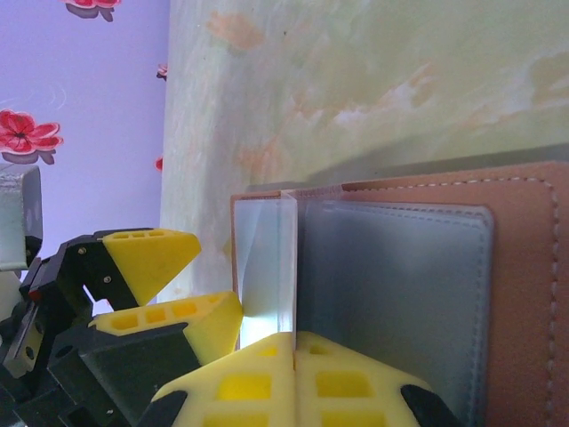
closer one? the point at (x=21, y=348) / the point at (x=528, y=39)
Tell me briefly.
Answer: Closer: the point at (x=528, y=39)
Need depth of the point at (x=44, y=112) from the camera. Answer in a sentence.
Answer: The depth is 577 mm.
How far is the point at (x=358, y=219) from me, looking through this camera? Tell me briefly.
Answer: Estimated at 100 mm.
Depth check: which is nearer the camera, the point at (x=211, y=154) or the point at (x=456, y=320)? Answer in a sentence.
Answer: The point at (x=456, y=320) sits closer.
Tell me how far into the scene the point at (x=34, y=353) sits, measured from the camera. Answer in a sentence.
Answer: I'd estimate 147 mm.
